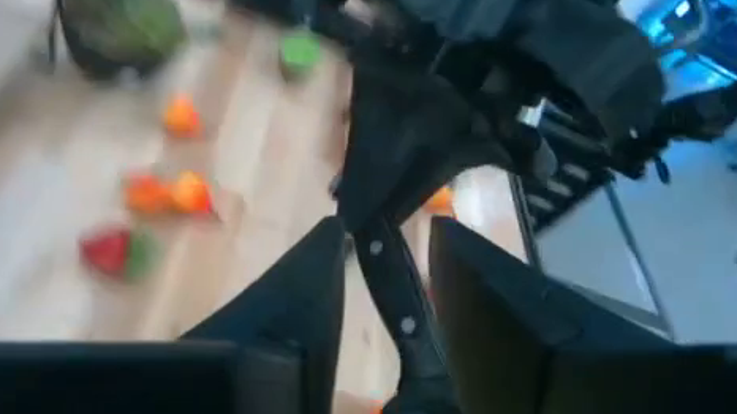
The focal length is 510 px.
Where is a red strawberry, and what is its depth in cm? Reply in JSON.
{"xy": [108, 244], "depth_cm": 34.5}
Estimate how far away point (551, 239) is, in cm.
200.1
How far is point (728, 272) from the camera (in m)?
2.443
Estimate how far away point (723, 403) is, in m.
0.035
